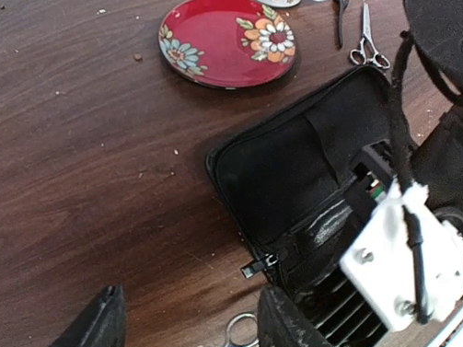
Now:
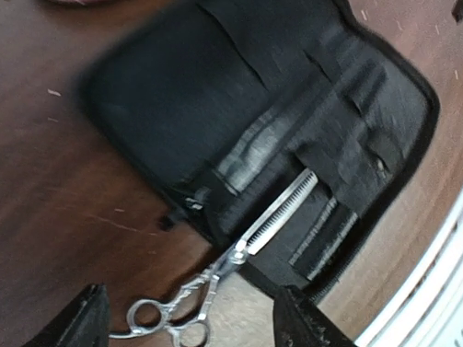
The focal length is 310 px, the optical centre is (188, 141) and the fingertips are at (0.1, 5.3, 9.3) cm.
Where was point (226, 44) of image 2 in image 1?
[316, 146]
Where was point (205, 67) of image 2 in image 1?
[299, 160]
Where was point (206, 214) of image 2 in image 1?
[280, 269]
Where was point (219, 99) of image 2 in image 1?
[304, 186]
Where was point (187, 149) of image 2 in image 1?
[275, 218]
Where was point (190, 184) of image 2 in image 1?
[273, 245]
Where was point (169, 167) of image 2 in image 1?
[260, 229]
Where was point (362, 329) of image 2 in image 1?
out of view
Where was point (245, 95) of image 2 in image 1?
[322, 186]
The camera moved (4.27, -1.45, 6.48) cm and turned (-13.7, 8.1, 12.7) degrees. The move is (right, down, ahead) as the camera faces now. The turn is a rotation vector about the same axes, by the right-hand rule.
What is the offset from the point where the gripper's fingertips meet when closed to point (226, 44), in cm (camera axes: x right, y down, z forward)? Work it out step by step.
In image 1: (316, 146)
Lens distortion: too large to triangulate
Estimated depth ≈ 19.8 cm
Right of the camera ≈ 2.6 cm
Down from the camera ≈ -6.4 cm
From the fingertips = (right, down, depth) - fingertips = (2.6, -6.4, 19.8) - (0.1, 5.3, 9.3) = (2.5, -11.7, 10.5) cm
Between the fingers? no
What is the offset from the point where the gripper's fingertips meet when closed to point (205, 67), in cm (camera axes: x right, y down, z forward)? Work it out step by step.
In image 1: (299, 160)
Lens distortion: too large to triangulate
Estimated depth ≈ 19.6 cm
Right of the camera = (x - centre x) · depth / focal length = (205 - 188) · 19.6 / 310 = 1.1 cm
Down from the camera = (y - centre y) · depth / focal length = (67 - 141) · 19.6 / 310 = -4.7 cm
From the fingertips = (right, down, depth) - fingertips = (1.1, -4.7, 19.6) - (0.1, 5.3, 9.3) = (1.0, -10.0, 10.3) cm
Between the fingers? no
